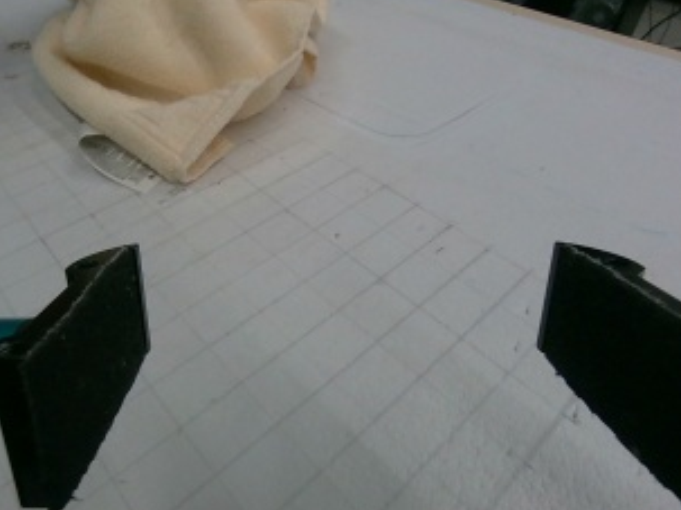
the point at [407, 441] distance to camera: 15 cm
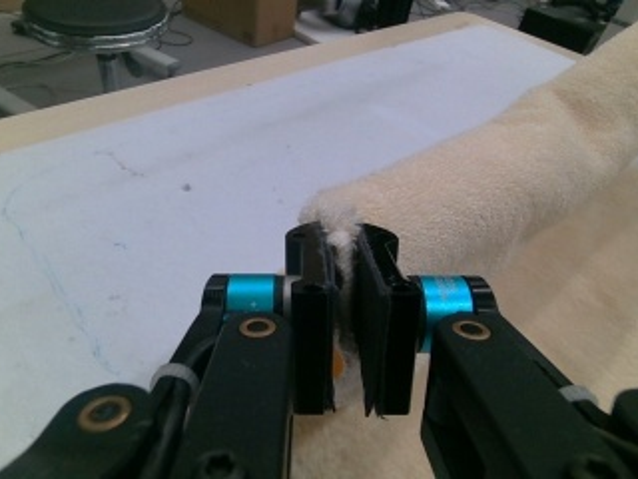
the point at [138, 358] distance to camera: 18 cm
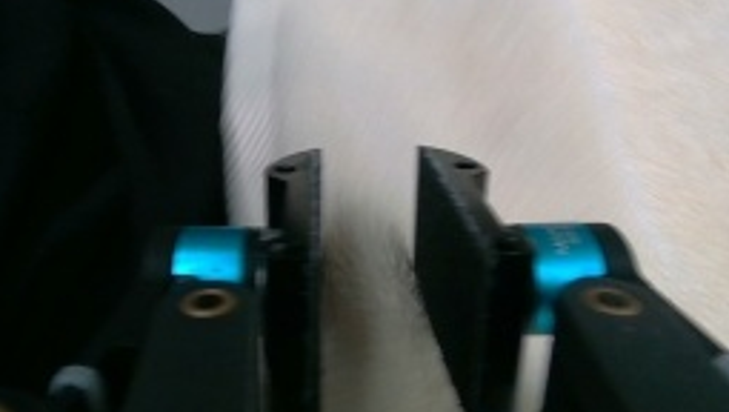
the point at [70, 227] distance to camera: 23 cm
